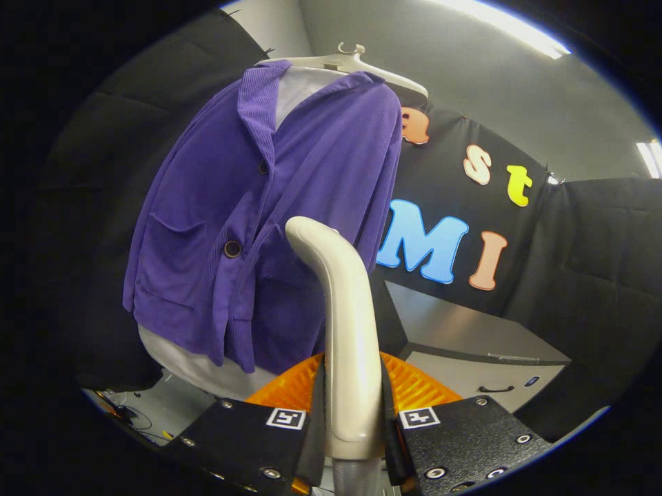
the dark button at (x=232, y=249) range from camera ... 25.4 centimetres
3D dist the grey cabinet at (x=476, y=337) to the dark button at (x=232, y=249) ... 42.8 centimetres
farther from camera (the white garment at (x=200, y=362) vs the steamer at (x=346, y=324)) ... the white garment
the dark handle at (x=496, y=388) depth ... 25.0 centimetres
